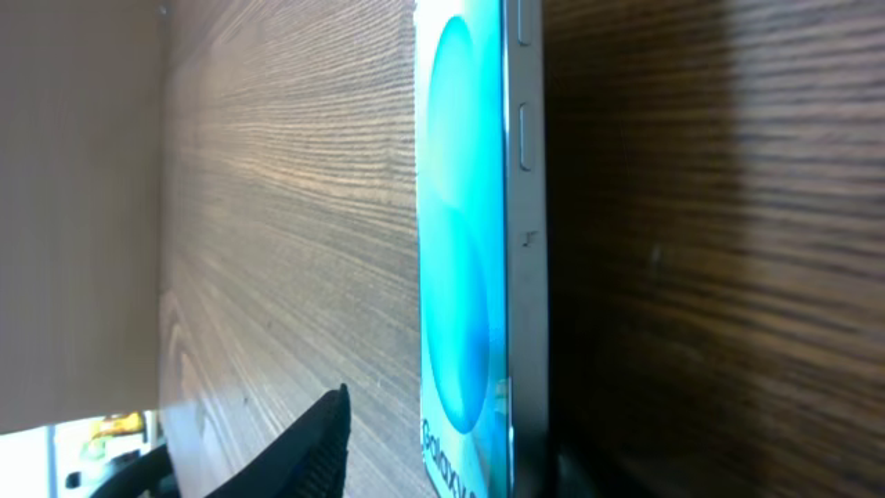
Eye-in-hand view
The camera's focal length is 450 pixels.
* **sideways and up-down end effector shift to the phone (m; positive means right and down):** 0.007, -0.072
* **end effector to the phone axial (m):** 0.016
